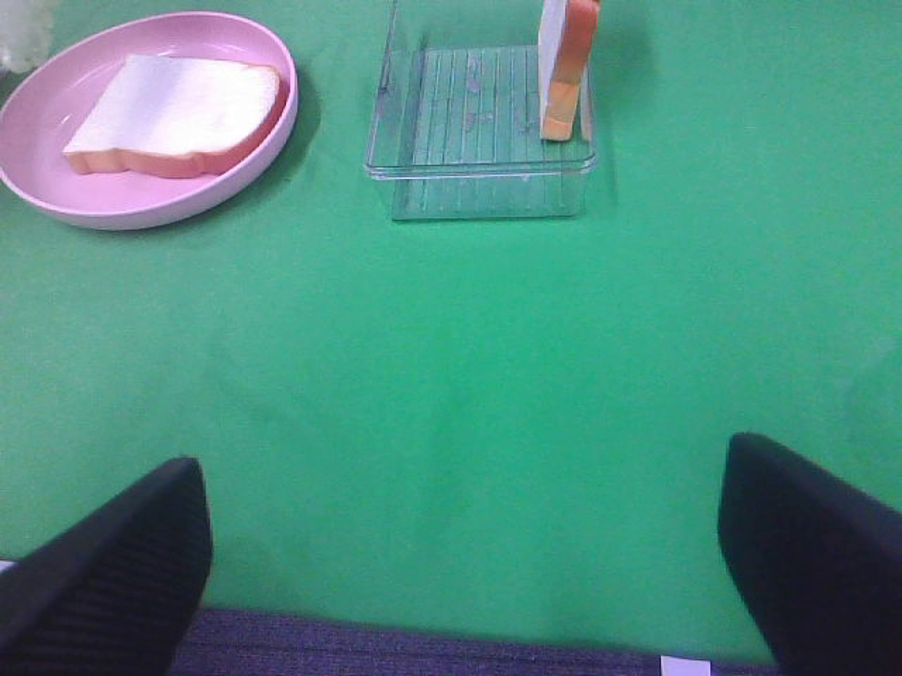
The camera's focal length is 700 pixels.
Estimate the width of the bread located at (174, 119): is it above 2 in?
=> yes
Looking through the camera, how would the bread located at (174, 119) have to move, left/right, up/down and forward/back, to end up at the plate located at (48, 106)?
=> 4.3 in to the left, 0.9 in up and 1.9 in forward
